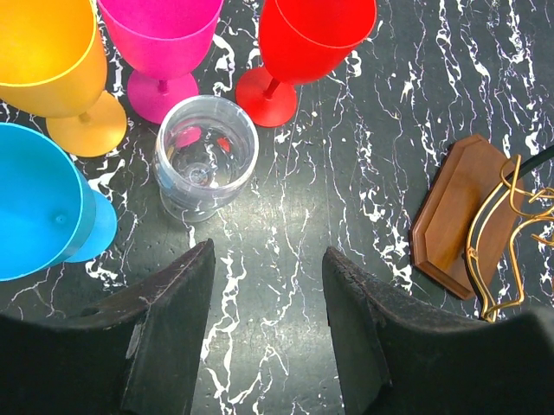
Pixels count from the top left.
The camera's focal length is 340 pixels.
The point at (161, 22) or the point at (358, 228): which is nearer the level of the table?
The point at (358, 228).
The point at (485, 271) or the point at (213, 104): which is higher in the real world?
The point at (213, 104).
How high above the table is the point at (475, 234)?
1.1 in.
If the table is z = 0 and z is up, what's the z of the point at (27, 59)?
3.4 in.
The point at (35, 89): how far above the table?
6.3 in.
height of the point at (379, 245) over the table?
0.0 in.
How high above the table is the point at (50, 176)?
4.1 in.
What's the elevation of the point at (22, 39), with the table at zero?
3.9 in.
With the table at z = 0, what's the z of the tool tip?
8.9 in.
